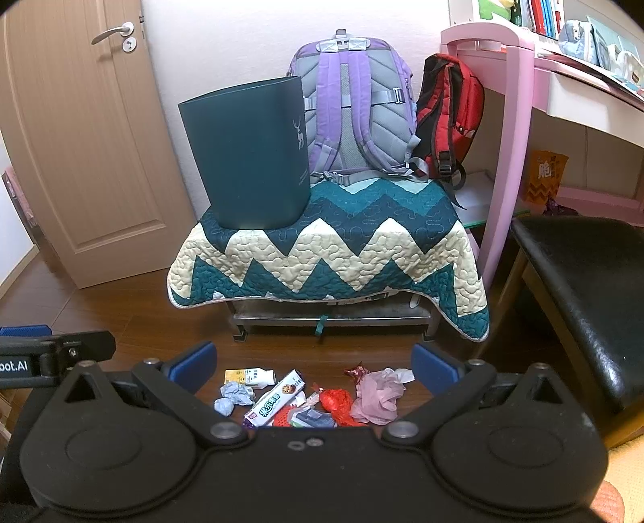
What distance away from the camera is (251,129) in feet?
1.490

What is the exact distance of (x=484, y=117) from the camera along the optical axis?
798mm

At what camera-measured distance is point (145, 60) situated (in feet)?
2.158

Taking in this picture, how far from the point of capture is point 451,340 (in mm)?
769

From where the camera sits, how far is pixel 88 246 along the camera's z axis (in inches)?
40.88

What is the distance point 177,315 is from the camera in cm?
96.8

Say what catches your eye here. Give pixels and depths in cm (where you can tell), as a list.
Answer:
- small white bottle (260, 377): 71.7 cm
- snack wrapper (276, 398): 65.2 cm
- dark green bin (248, 157): 49.2 cm
- red backpack (449, 117): 59.4 cm
- pink plastic bag (378, 396): 60.1 cm
- black seat (584, 290)

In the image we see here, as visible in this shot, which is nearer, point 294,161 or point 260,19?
point 294,161

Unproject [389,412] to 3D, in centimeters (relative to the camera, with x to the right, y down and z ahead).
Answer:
(16.1, 30.7, 59.6)

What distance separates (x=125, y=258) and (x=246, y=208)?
881 mm

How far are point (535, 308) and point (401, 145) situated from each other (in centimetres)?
60.4

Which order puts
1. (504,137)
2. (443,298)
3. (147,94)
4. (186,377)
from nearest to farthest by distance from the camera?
(186,377) → (504,137) → (443,298) → (147,94)

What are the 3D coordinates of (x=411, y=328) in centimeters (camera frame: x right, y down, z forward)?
(27.4, 16.1, 82.1)

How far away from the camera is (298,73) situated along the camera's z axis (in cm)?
69.4

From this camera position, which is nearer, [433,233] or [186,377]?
[186,377]

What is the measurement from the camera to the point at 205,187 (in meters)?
0.569

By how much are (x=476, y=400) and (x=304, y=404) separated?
2.222ft

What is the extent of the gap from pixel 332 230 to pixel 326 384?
398 mm
